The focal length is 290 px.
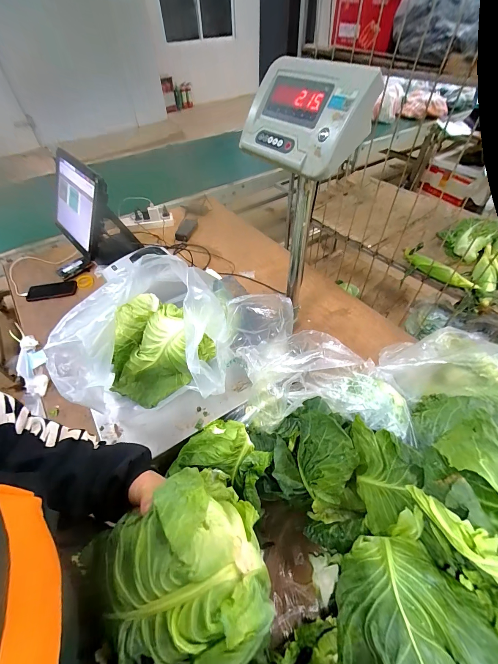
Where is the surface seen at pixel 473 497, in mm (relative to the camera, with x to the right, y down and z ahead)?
(309, 227, 394)

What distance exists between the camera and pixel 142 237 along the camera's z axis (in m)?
1.24

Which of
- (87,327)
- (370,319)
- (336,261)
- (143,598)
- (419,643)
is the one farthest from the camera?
(336,261)

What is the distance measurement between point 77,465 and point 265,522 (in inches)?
15.45

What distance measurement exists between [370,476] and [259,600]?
0.910 feet

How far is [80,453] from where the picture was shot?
15.64 inches

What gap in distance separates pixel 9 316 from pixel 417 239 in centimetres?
244.4

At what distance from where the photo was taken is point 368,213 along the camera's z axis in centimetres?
134.3

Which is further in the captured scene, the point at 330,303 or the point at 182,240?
the point at 182,240

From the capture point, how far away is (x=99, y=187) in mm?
857

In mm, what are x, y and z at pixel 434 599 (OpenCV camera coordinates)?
(238, 343, 368)

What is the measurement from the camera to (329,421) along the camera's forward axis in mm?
505

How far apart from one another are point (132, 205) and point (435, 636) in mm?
1488

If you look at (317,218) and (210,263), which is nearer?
(210,263)

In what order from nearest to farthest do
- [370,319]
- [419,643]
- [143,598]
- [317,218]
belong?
[143,598]
[419,643]
[370,319]
[317,218]

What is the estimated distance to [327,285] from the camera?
1.03 m

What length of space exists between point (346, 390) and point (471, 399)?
0.25 meters

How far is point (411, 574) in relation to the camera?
15.19 inches

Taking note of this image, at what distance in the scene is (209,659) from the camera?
0.25 meters

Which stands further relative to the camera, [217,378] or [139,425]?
[139,425]

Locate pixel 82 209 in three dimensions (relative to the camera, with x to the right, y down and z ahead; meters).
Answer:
(-0.543, -0.398, 0.937)

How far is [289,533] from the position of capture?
0.57 m

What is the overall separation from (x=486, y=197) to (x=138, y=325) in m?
2.58
